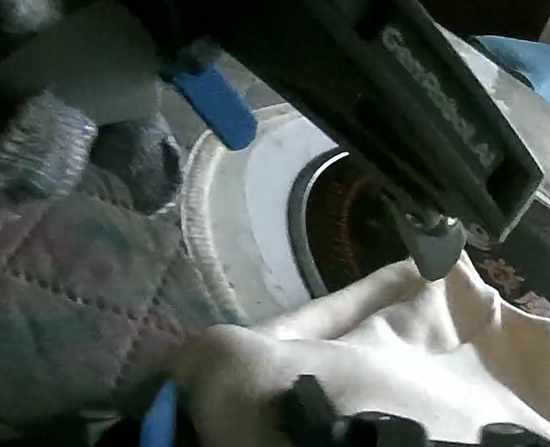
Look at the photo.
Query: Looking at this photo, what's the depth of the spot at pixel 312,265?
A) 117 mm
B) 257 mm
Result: B) 257 mm
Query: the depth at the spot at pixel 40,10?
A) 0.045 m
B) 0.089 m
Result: B) 0.089 m
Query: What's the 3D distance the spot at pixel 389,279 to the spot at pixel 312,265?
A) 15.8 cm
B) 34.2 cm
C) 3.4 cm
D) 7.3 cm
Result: C) 3.4 cm
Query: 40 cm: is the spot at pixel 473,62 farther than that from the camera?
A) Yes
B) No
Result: A) Yes
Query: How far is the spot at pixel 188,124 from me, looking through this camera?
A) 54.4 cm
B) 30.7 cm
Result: B) 30.7 cm
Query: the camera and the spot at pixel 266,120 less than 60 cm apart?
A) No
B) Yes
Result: B) Yes
